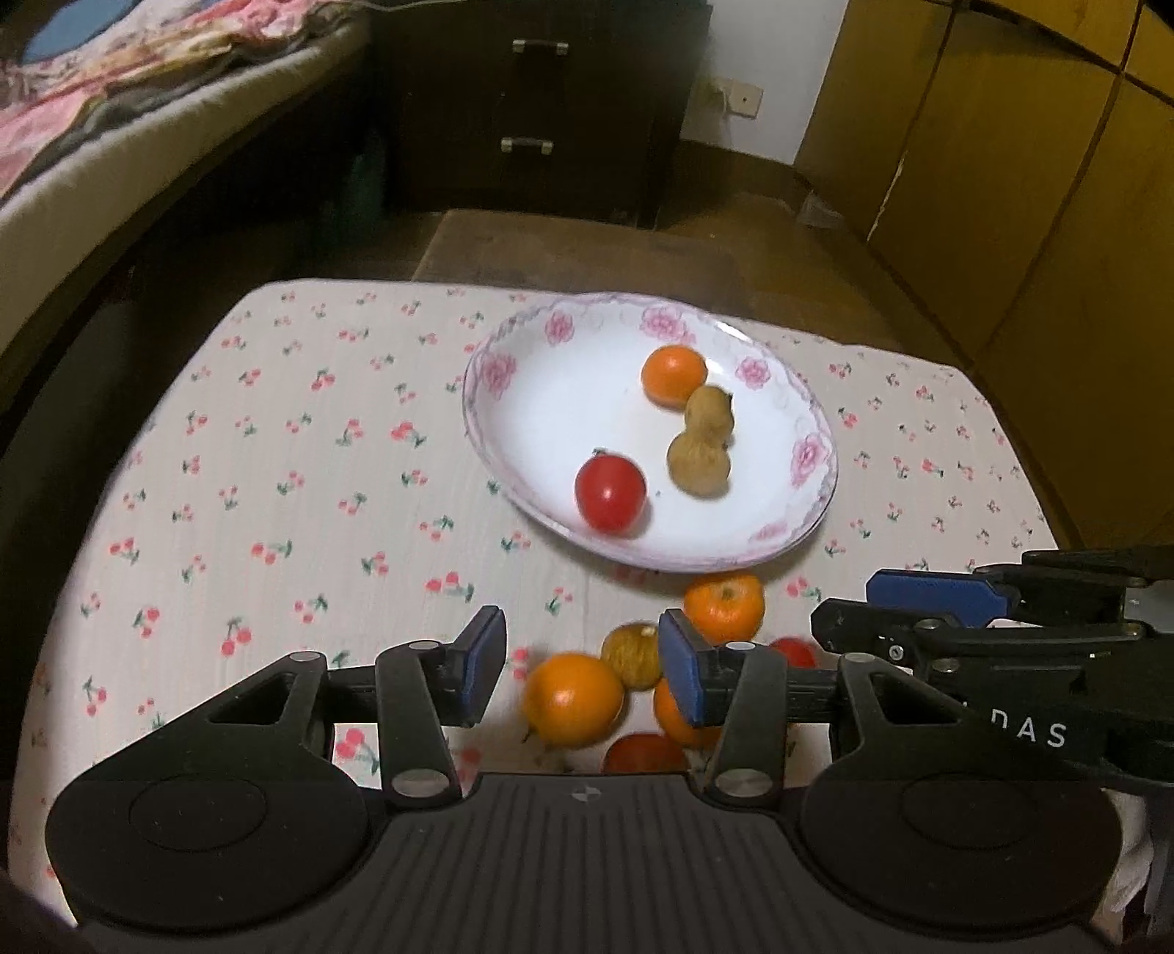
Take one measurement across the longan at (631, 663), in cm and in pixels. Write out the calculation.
Physical span ≈ 2.5 cm
Edges: (626, 624), (635, 690)
Span in the image = sqrt((635 - 626)^2 + (690 - 624)^2) = 67 px
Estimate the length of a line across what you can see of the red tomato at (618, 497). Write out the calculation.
Physical span ≈ 3.1 cm
Edges: (574, 483), (646, 507)
Span in the image = sqrt((646 - 574)^2 + (507 - 483)^2) = 76 px
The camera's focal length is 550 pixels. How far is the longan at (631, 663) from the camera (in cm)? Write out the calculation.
Distance = focal length * physical span / span in the image = 550 * 2.5 / 67 = 20.5 cm
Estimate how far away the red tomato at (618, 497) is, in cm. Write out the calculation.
Distance = focal length * physical span / span in the image = 550 * 3.1 / 76 = 22.4 cm
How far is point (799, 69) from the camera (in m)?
1.001
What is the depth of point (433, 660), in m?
0.104
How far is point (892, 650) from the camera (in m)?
0.146
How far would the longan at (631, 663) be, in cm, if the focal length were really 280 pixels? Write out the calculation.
Distance = focal length * physical span / span in the image = 280 * 2.5 / 67 = 10.4 cm
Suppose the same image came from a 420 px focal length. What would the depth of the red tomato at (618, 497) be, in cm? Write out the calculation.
Distance = focal length * physical span / span in the image = 420 * 3.1 / 76 = 17.1 cm
